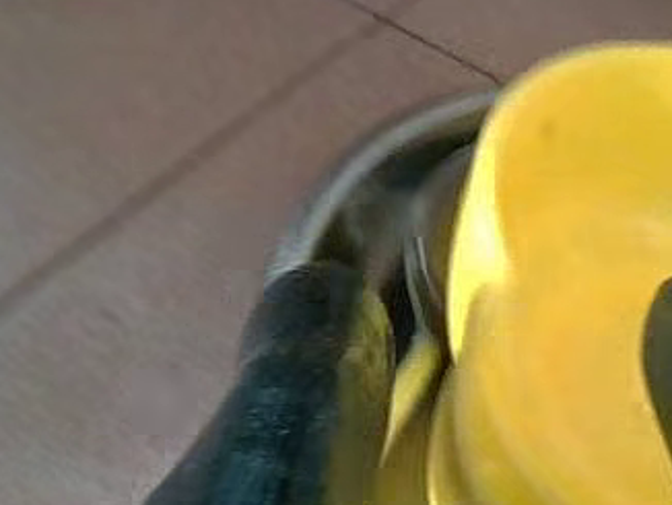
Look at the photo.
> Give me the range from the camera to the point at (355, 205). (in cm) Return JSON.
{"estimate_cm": 16.1}
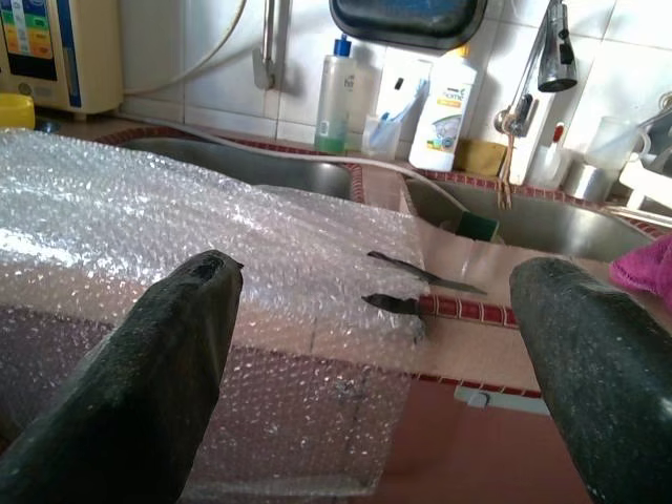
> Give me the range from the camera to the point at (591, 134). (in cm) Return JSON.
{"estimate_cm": 80.5}
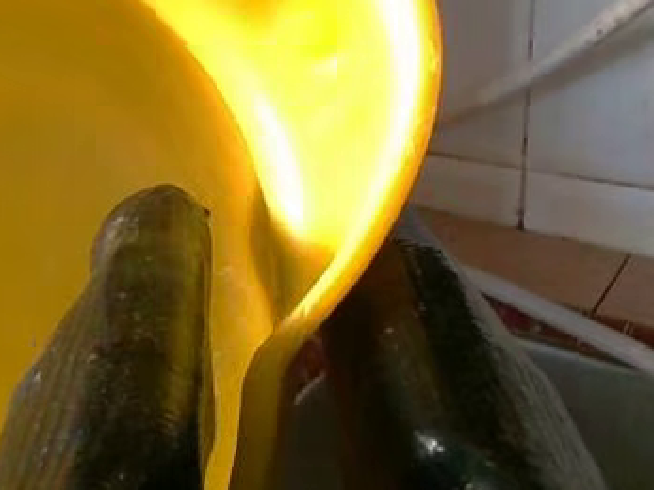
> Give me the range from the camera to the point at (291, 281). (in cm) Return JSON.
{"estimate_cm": 8.9}
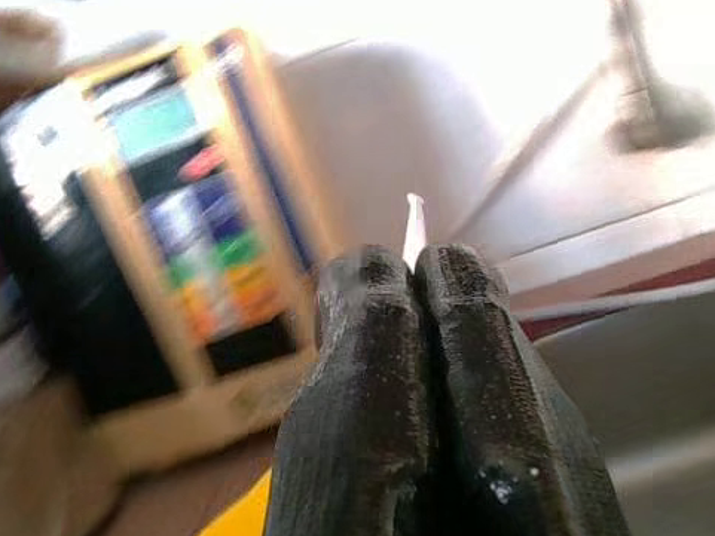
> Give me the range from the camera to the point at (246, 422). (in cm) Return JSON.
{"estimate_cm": 42.9}
